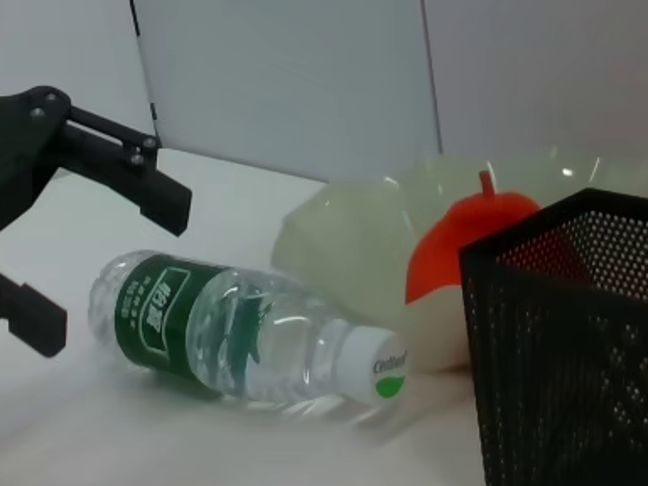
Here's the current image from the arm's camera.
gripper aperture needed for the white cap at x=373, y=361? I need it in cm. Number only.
3.0

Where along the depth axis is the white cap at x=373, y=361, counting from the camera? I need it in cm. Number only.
43.0

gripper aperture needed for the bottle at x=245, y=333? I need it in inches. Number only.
2.4

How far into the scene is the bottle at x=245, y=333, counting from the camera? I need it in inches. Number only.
18.6

